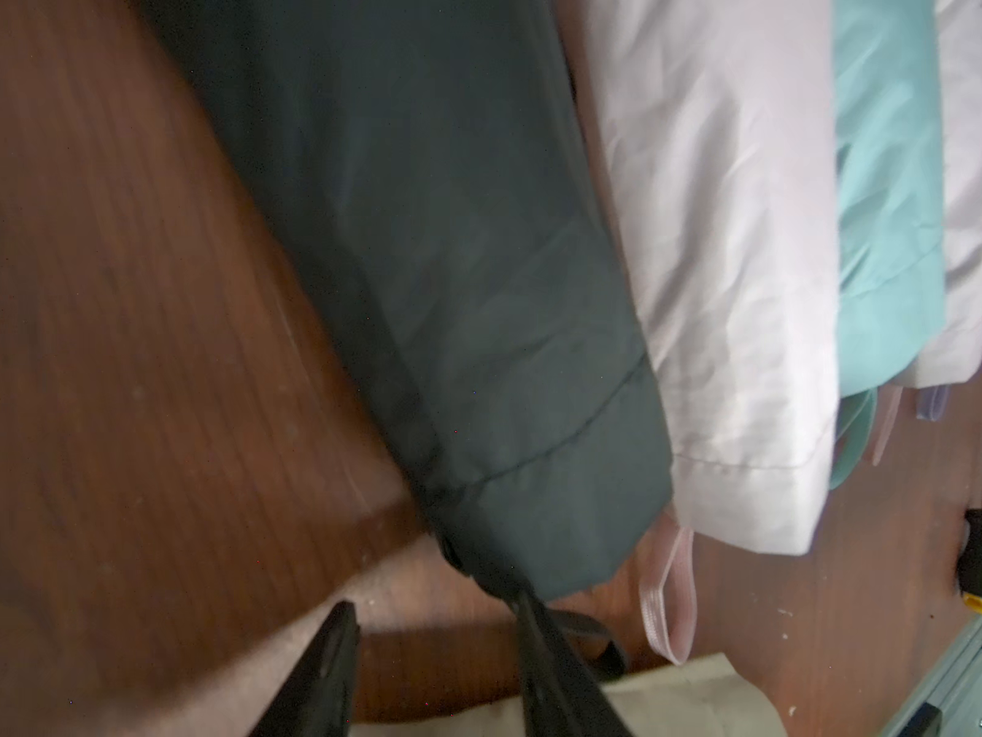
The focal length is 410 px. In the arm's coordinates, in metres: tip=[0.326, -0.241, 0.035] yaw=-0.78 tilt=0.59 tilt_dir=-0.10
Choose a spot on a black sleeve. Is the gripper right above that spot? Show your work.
Black sleeve: pixel (434, 287)
Where the gripper would land: (404, 565)
Error right in the picture ≈ -0.009 m, after correcting for the viewing angle (in raw pixels, the point is right of the landing spot)
Error up in the picture ≈ 0.067 m
Picture right, in the arm's axes = (cos(yaw), sin(yaw)) = (cos(-0.78), sin(-0.78)) = (0.711, -0.703)
Picture up, in the arm's axes = (-sin(yaw), cos(yaw)) = (0.703, 0.711)
Move = error right × picture right + error up × picture up = -0.009 × (0.711, -0.703) + 0.067 × (0.703, 0.711) = (0.041, 0.054) m
New position = tip + move = (0.326, -0.241) + (0.041, 0.054) = (0.367, -0.187) m
Distance to move = √(0.041² + 0.054²) = 0.068 m
Lined up (within 0.02 m)? 0.068 ≥ 0.02, so no
